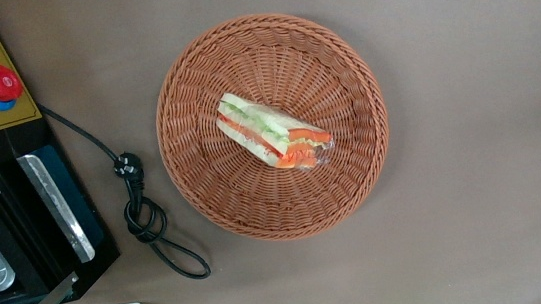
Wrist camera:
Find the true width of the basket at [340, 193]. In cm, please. About 29.2 cm.
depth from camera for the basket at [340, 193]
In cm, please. The camera is 53.8 cm from the basket at [340, 193].
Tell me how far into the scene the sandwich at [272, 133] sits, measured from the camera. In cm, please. 42.7 cm or so.
